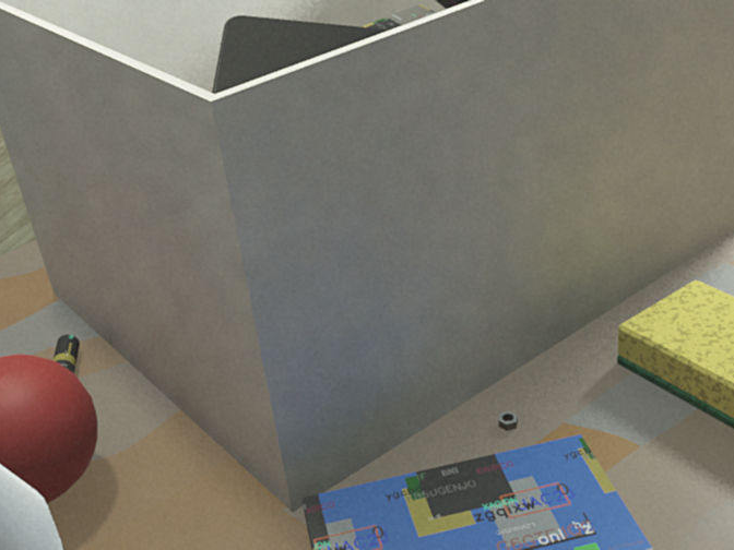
Tell me if the nut @ (508,420) is nearer to the camera than 80 cm.
1: No
2: Yes

2

Tell me if point (312,533) is nearer to the camera than 24 cm.
1: Yes
2: No

2

Tell me if point (97,455) is nearer to the camera than 100 cm.
1: Yes
2: No

1

Tell me if point (9,12) is nearer to the camera than 90 cm.
1: No
2: Yes

2

Tell me if point (343,250) is nearer to the camera than 23 cm.
1: No
2: Yes

1

Tell me if point (517,301) is nearer to the camera than 70 cm.
1: No
2: Yes

2

Determine the distance from point (343,250) to the nut @ (508,420).
1: 43.6 cm
2: 15.2 cm
3: 74.0 cm
4: 25.7 cm

2

